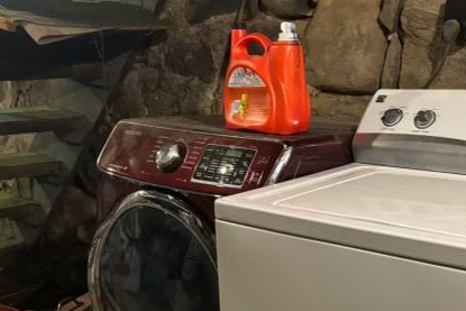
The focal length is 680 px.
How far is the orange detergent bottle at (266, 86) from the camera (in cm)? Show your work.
Endpoints: (283, 22), (284, 136)
Physical span: about 26.5 cm
Span in the image = sqrt((284 - 283)^2 + (136 - 22)^2) = 114 px
Depth = focal length * physical span / span in the image = 680 * 26.5 / 114 = 158.1 cm
